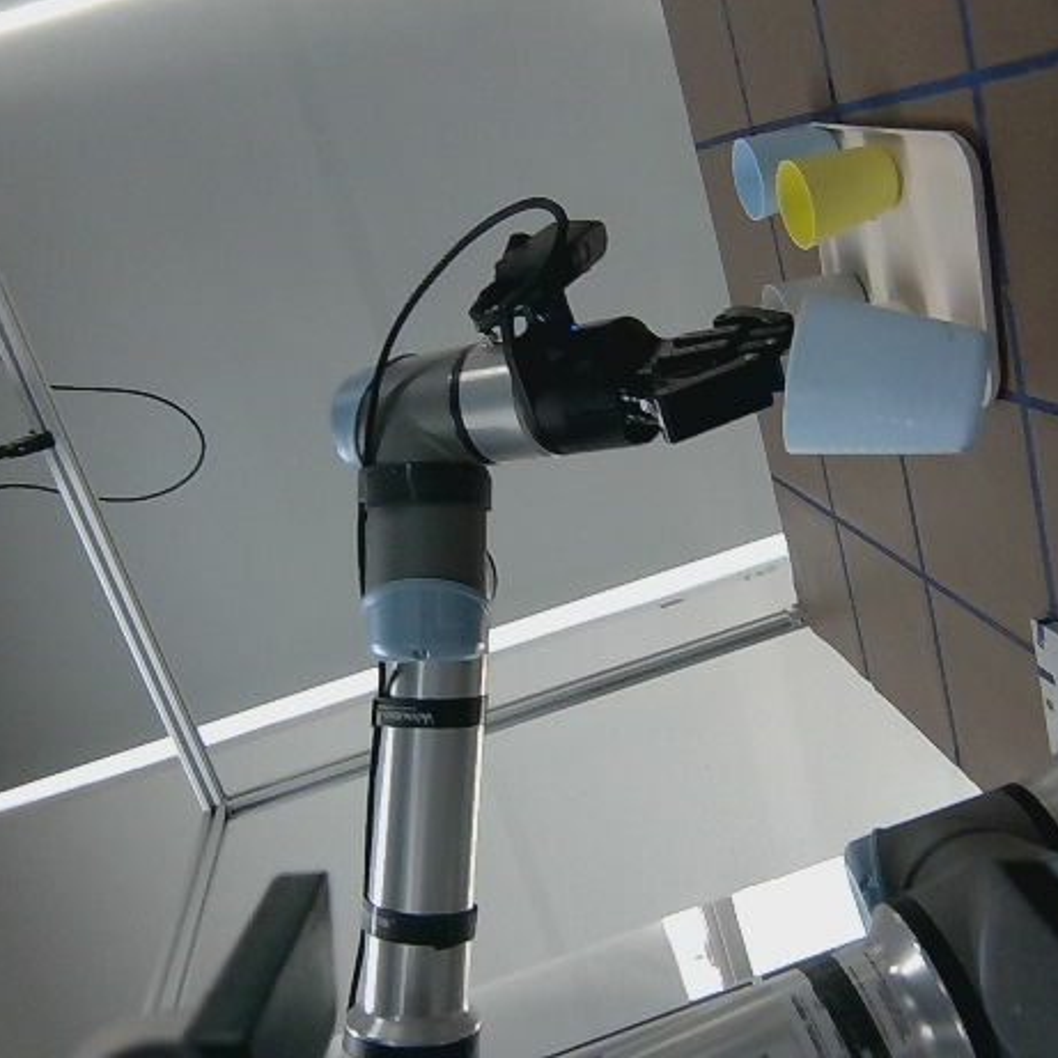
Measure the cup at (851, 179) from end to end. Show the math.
Real size ≈ 10.2 cm
Opposite edges: (781, 211), (894, 161)
Apparent size = √((894 - 781)² + (211 - 161)²) = 124 px
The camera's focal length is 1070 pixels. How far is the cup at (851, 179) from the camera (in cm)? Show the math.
Depth = focal length × real size / apparent size = 1070 × 10.2 / 124 = 88.0 cm
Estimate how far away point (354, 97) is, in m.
1.959
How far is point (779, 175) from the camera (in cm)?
93.6
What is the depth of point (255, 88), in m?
1.939
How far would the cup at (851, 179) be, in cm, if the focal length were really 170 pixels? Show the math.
Depth = focal length × real size / apparent size = 170 × 10.2 / 124 = 14.0 cm
